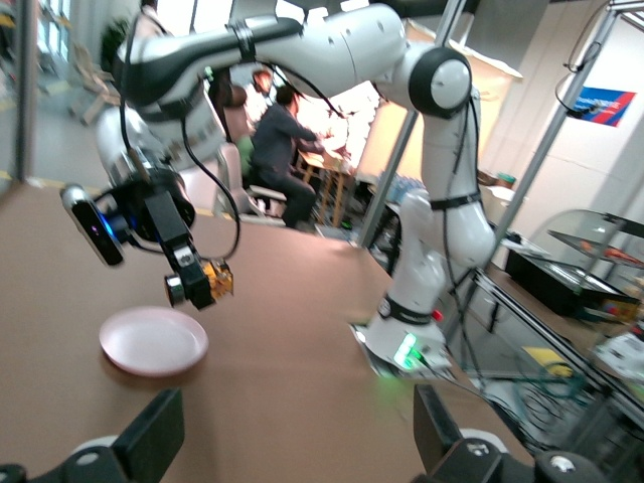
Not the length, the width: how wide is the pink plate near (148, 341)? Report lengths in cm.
18.5 cm
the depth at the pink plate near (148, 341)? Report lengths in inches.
28.7 in
